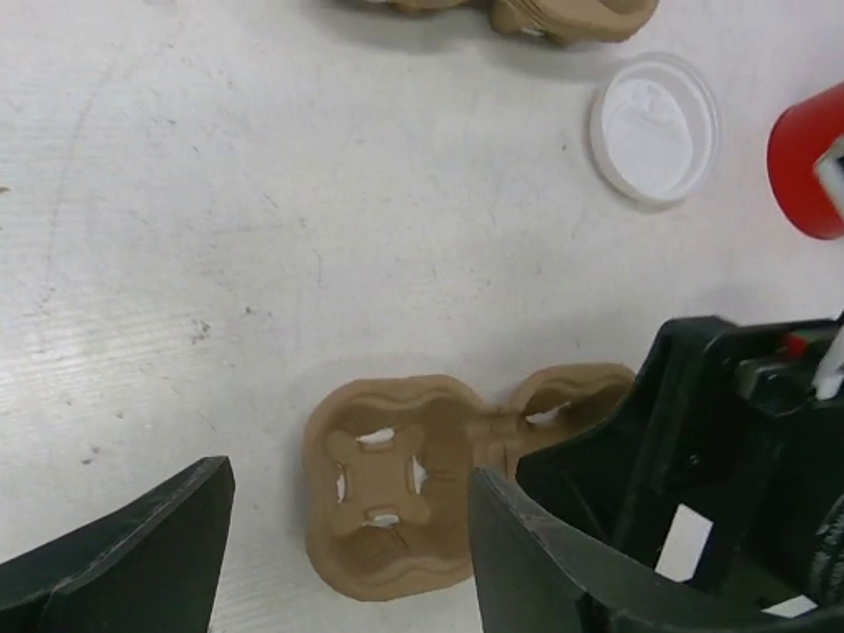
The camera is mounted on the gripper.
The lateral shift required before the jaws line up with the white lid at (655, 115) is 18.8 cm to the right.
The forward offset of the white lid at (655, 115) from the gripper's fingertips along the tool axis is 33.3 cm.
